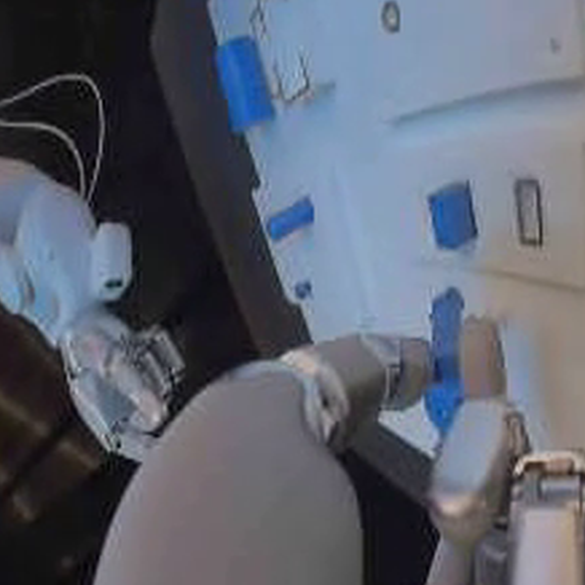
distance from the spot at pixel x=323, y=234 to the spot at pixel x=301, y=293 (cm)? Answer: 6.5 centimetres
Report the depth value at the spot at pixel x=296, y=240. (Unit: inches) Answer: 13.8 inches
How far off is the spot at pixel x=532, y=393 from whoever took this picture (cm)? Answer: 16.3 centimetres
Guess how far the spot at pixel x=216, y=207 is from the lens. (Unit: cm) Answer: 61.4 centimetres
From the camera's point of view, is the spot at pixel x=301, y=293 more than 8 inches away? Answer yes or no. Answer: Yes
